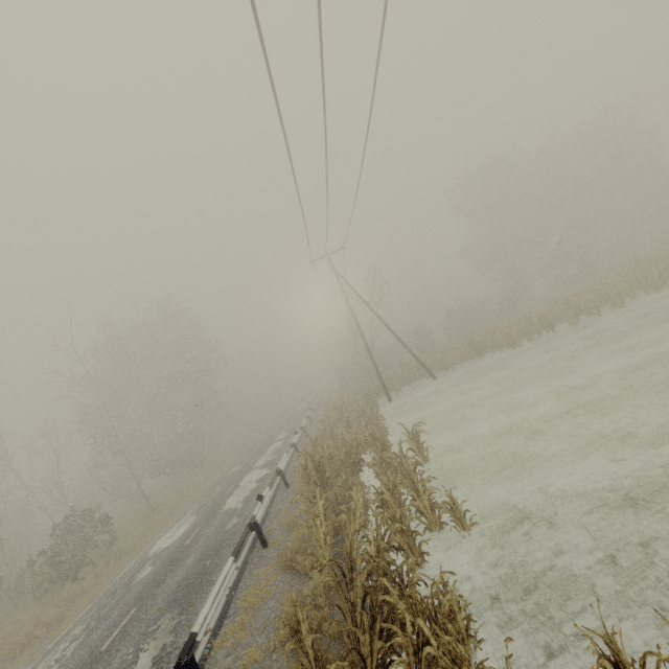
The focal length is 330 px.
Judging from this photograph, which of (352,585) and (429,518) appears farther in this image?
(429,518)

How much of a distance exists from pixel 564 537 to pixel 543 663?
255 cm

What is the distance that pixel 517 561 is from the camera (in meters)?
6.55

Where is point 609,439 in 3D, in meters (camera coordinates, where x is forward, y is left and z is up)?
(8.89, -7.32, -2.79)

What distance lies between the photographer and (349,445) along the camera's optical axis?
1394 centimetres

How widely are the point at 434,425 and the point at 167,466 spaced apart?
90.9 feet

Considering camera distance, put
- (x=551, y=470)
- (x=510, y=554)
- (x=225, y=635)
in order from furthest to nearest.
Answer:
(x=551, y=470), (x=225, y=635), (x=510, y=554)

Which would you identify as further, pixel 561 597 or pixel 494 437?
pixel 494 437

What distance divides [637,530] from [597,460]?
2.63 meters

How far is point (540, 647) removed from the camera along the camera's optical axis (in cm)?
490

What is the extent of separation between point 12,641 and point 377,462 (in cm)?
1486

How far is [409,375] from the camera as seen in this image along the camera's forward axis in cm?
2748

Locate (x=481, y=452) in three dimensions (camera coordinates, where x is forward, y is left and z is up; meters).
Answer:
(11.62, -5.10, -4.08)

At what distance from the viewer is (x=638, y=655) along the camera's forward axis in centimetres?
428

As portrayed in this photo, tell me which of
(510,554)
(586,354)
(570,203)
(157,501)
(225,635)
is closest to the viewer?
(510,554)

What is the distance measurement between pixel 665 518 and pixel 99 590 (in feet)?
63.3

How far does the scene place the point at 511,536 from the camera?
7.25m

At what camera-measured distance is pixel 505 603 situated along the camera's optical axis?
5824 millimetres

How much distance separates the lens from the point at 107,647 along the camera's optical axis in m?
9.04

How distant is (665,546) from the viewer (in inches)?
216

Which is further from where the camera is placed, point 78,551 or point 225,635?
point 78,551
